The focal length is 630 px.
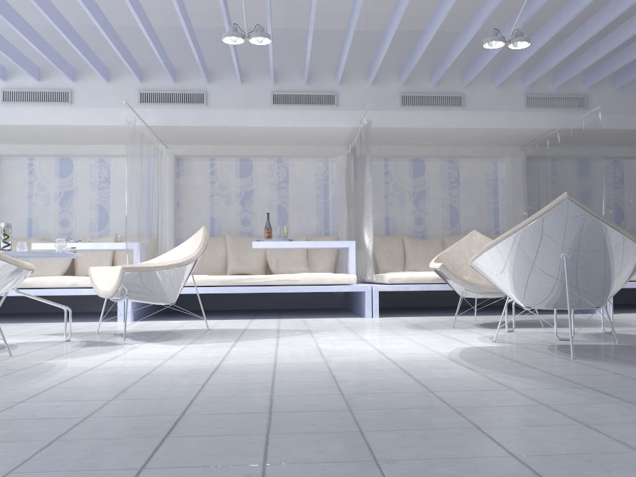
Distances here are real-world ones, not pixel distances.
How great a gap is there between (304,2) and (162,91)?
1771 mm

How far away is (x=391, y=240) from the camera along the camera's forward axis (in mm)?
7771

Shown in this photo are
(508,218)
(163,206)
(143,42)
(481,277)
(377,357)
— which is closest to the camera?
(377,357)

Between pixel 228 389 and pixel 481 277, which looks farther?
pixel 481 277

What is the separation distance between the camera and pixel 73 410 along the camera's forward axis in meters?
1.86

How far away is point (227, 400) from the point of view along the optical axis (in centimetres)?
197

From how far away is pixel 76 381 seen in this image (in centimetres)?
238

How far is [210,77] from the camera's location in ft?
22.4

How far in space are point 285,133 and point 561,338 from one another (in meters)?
4.36

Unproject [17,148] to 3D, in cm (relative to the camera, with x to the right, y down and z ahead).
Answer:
(-359, -107, 766)

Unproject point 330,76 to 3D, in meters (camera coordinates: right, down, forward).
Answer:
(0.13, -1.76, 6.89)

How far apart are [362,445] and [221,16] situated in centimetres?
595

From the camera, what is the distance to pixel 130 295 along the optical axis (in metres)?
4.07

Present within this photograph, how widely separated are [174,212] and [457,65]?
3741mm

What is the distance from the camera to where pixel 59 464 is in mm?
1314

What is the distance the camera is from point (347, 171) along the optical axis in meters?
7.47

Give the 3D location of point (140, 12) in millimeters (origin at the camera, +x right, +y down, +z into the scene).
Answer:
(-1434, -1831, 5178)

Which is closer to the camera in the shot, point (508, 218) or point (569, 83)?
point (569, 83)

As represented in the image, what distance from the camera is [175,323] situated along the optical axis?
5.43 metres

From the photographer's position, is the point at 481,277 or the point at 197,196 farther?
the point at 197,196

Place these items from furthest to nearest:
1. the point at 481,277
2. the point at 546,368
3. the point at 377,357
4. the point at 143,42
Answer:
the point at 143,42 > the point at 481,277 > the point at 377,357 > the point at 546,368

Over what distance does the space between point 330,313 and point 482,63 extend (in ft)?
9.66

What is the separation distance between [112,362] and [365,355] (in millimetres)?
1176
